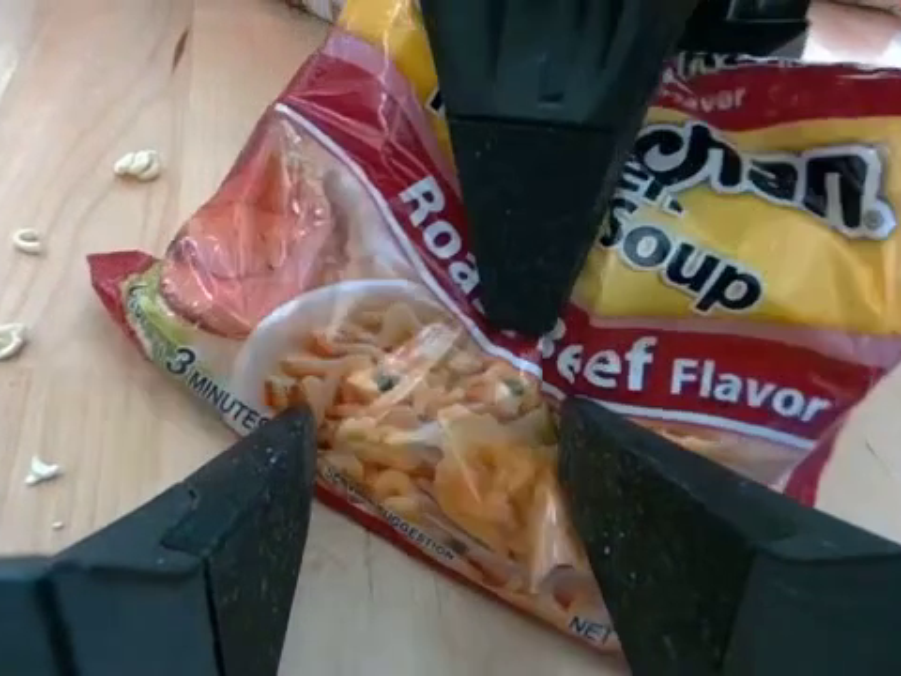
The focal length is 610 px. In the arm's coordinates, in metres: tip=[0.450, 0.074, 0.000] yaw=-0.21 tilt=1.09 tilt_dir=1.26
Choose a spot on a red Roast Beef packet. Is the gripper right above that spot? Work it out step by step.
Red Roast Beef packet: pixel (528, 357)
Going straight down, the gripper lands at: (435, 442)
Offset right in the image ≈ 0.011 m
Offset up in the image ≈ 0.006 m
Image right, in the arm's axes = (cos(yaw), sin(yaw)) = (cos(-0.21), sin(-0.21)) = (0.978, -0.208)
Image up, in the arm's axes = (-sin(yaw), cos(yaw)) = (0.208, 0.978)
Move = offset right × image right + offset up × image up = 0.011 × (0.978, -0.208) + 0.006 × (0.208, 0.978) = (0.012, 0.004) m
Target = tip + move = (0.450, 0.074) + (0.012, 0.004) = (0.462, 0.078) m
Distance to move = √(0.012² + 0.004²) = 0.013 m
Lined up (within 0.02 m)? 0.013 < 0.02, so yes
